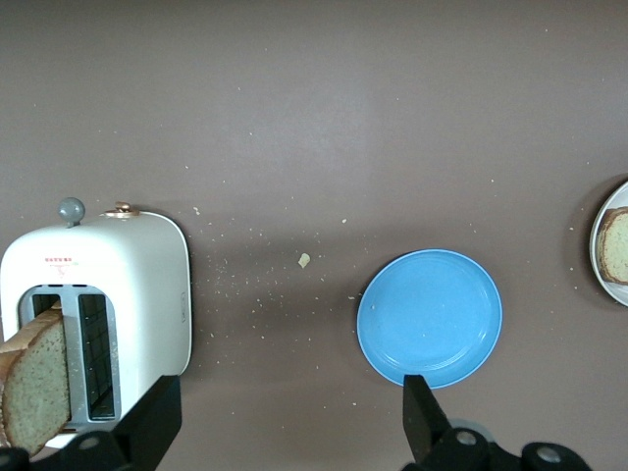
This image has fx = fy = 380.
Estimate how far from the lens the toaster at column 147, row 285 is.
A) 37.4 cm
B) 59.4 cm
A)
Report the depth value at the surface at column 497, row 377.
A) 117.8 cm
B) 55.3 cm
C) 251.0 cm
B)
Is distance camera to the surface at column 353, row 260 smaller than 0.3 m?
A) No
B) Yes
A)
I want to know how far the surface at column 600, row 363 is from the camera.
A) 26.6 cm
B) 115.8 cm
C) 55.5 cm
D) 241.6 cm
C)
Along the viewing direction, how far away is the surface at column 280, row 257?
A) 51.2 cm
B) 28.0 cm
A)
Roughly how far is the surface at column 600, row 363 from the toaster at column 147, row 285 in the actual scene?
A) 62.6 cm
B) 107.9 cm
A)
